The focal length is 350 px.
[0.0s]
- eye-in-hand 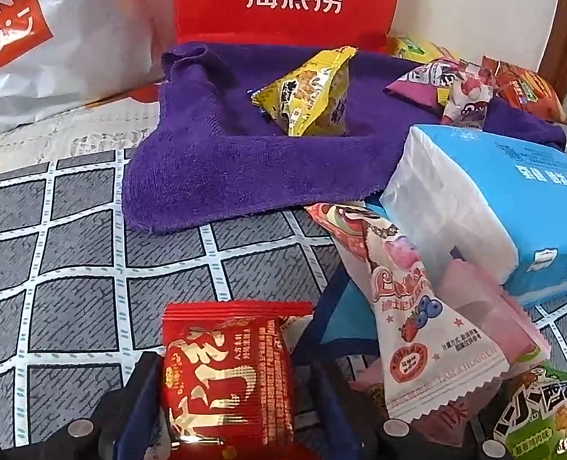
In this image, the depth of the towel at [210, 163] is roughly 15 cm.
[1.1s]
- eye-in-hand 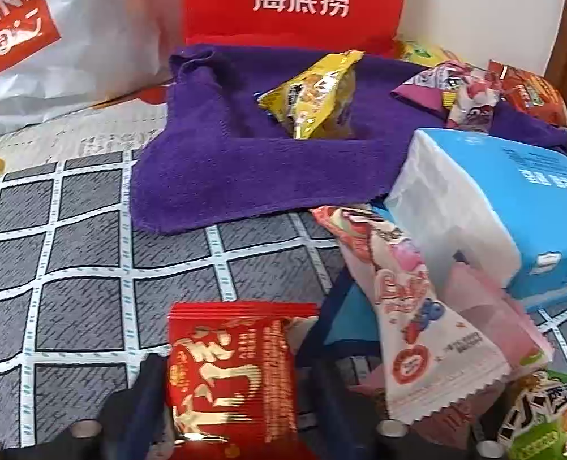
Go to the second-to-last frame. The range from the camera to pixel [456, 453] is 6 cm.
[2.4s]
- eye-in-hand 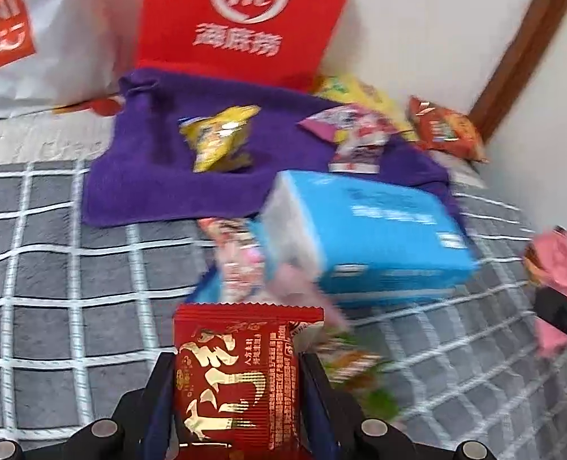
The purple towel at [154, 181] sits 22 cm from the camera.
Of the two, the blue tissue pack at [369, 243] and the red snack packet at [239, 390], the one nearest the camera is the red snack packet.
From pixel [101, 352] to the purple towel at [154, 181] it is 12 cm.
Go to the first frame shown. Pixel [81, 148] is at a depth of 21 cm.
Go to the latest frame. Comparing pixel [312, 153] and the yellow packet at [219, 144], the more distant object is pixel [312, 153].
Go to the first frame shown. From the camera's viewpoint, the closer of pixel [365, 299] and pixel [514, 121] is pixel [365, 299].
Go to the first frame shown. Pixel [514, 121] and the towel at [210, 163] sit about 33 cm from each other.
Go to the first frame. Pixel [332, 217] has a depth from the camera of 16 cm.
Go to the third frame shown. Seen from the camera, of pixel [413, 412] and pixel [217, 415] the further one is pixel [413, 412].
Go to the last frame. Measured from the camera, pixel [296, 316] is 11 cm away.
